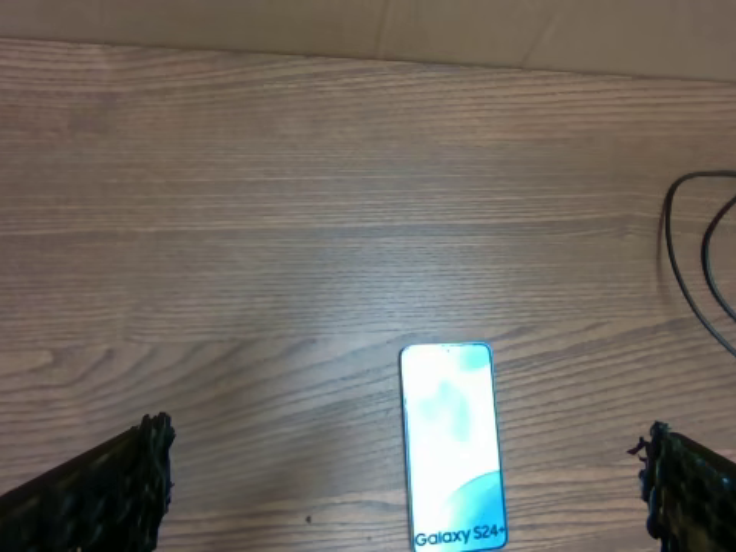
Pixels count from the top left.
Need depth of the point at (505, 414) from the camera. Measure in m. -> Depth: 0.400 m.
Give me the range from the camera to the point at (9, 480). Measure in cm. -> The depth is 35.6 cm.
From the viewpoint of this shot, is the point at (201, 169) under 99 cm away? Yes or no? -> yes
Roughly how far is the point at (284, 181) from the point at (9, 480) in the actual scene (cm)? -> ~28.5 cm
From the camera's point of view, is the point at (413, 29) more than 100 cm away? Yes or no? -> no
